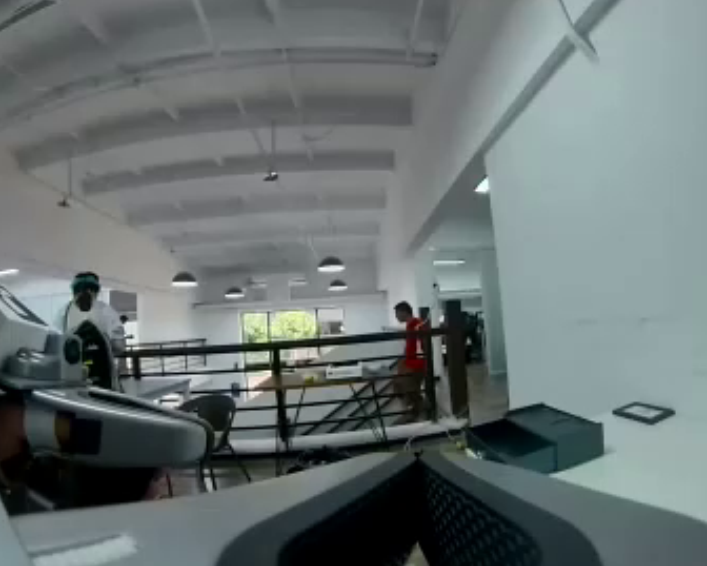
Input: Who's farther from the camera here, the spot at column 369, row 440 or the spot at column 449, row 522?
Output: the spot at column 369, row 440
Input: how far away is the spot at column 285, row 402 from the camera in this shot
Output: 278.9 centimeters
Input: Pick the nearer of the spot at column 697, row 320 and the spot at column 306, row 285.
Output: the spot at column 697, row 320
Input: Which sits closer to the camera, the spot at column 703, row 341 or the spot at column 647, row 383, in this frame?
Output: the spot at column 703, row 341
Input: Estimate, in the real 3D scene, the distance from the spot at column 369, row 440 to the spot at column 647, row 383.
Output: 233.6 centimeters
